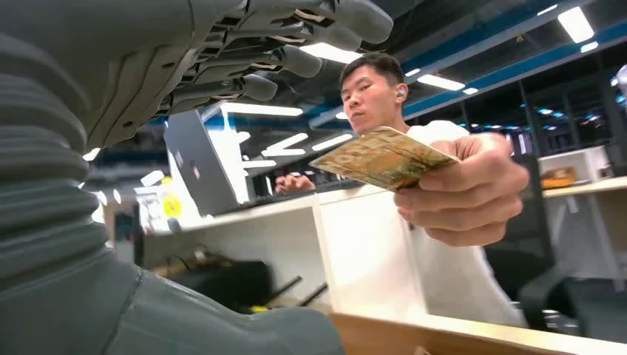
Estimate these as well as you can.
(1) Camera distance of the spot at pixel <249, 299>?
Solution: About 0.808 meters.
